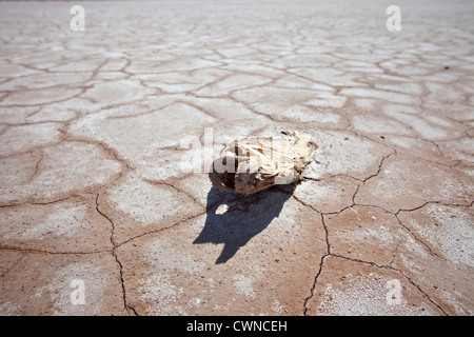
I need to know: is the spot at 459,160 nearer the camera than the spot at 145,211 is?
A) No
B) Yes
A) No
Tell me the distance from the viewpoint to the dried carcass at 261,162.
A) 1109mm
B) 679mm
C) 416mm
C) 416mm
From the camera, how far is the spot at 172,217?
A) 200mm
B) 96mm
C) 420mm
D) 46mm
C) 420mm
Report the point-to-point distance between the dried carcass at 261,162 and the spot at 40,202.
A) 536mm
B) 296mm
B) 296mm
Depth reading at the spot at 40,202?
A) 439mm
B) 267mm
A) 439mm
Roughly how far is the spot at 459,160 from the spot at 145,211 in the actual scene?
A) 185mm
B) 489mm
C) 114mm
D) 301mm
B) 489mm
